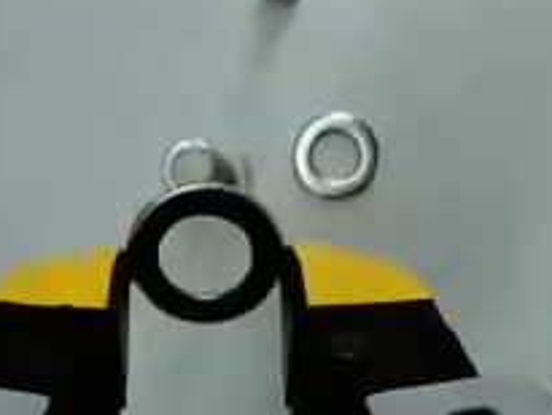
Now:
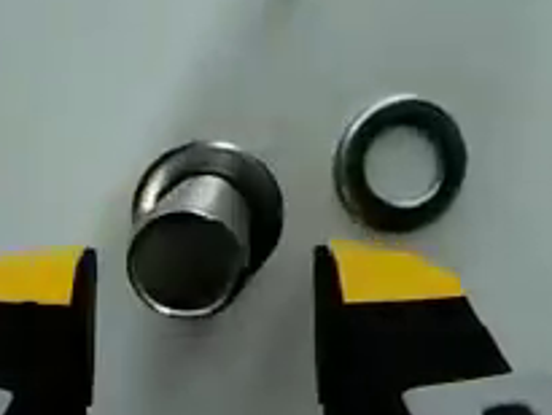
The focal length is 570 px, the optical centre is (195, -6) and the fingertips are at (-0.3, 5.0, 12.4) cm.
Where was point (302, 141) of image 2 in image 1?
[268, 158]
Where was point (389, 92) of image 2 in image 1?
[328, 116]
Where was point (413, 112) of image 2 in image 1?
[344, 128]
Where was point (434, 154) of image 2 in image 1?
[358, 152]
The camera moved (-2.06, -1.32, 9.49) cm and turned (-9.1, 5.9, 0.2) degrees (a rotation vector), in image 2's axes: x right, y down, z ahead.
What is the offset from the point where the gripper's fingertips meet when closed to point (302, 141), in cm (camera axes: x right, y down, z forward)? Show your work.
Same point in image 1: (268, 158)
Lens distortion: small
Corrected for the turn = (268, 158) rotated by (9.1, -5.9, -0.2) degrees = (208, 62)
Parallax in x = 208 - 302 = -94 px
Pixels from centre = 208 - 195 = 13 px
Depth = (focal length · move right - pixels from centre · move ahead) / parallax = (570 · (-2.06) - 13 · 9.49) / (-94) = (-1174.2 - 123.37) / (-94) = -1297.57 / (-94) = 13.8 cm
Right of the camera ≈ 2.7 cm
Down from the camera ≈ 3.7 cm
From the fingertips = (right, down, depth) - fingertips = (2.7, 3.7, 13.8) - (-0.3, 5.0, 12.4) = (3.0, -1.3, 1.4) cm
Between the fingers? maybe
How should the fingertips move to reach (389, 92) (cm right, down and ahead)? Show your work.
Same point in image 1: (328, 116)
Lens distortion: significant, but it mostly cancels in the depth
Corrected for the turn = (328, 116) rotated by (9.1, -5.9, -0.2) degrees = (265, 22)
Parallax in x = 265 - 389 = -124 px
Pixels from centre = 265 - 195 = 70 px
Depth = (focal length · move right - pixels from centre · move ahead) / parallax = (570 · (-2.06) - 70 · 9.49) / (-124) = (-1174.2 - 664.3) / (-124) = -1838.5 / (-124) = 14.8 cm
Right of the camera ≈ 5.3 cm
Down from the camera ≈ 2.7 cm
From the fingertips = (right, down, depth) - fingertips = (5.3, 2.7, 14.8) - (-0.3, 5.0, 12.4) = (5.6, -2.3, 2.4) cm
Between the fingers? no
